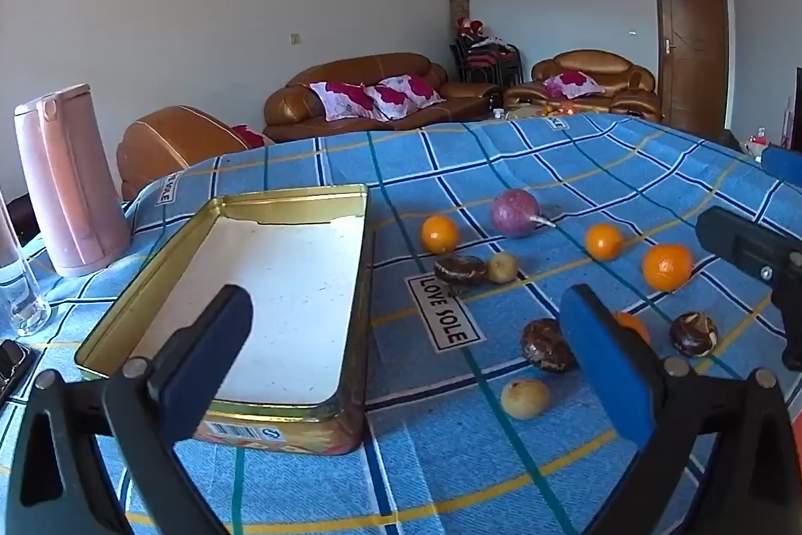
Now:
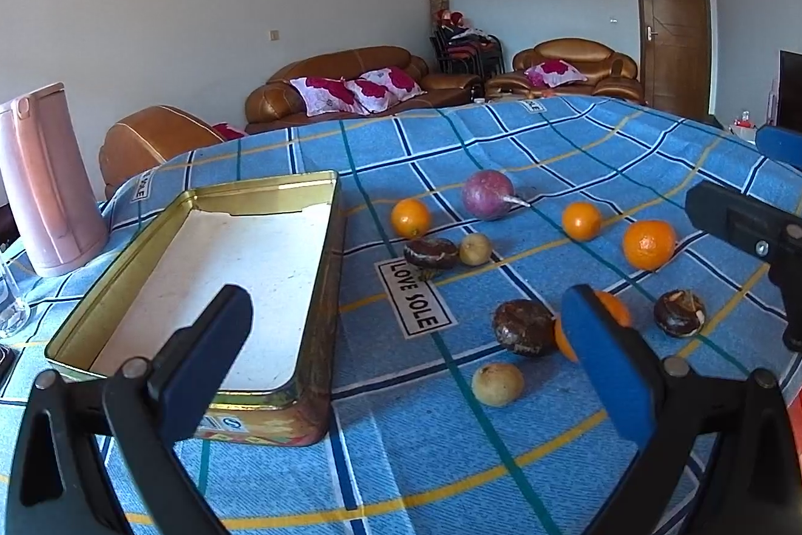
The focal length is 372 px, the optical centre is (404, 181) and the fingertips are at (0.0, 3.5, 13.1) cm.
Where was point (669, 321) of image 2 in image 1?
[684, 341]
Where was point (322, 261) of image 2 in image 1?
[358, 277]
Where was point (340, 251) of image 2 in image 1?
[370, 265]
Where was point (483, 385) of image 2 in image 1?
[512, 399]
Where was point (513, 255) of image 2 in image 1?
[538, 273]
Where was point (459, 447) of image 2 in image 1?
[487, 456]
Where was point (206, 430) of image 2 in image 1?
[241, 439]
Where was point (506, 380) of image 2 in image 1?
[533, 395]
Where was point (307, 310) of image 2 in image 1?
[347, 325]
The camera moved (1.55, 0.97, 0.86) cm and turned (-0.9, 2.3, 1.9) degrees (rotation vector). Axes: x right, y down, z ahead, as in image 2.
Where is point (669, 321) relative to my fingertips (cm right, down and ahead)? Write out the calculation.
In image 1: (684, 341)
Lens distortion: too large to triangulate
Depth ≈ 17.9 cm
Right of the camera ≈ 16.8 cm
Down from the camera ≈ 8.8 cm
Offset = (right, down, depth) - fingertips = (16.8, 8.8, 17.9) - (0.0, 3.5, 13.1) = (16.8, 5.3, 4.8) cm
Would the fingertips close on that exact spot? no
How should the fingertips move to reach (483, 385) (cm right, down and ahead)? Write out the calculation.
In image 1: (512, 399)
Lens distortion: too large to triangulate
Depth ≈ 16.8 cm
Right of the camera ≈ 4.1 cm
Down from the camera ≈ 10.5 cm
Offset = (right, down, depth) - fingertips = (4.1, 10.5, 16.8) - (0.0, 3.5, 13.1) = (4.1, 7.0, 3.7) cm
Would the fingertips close on that exact spot? no
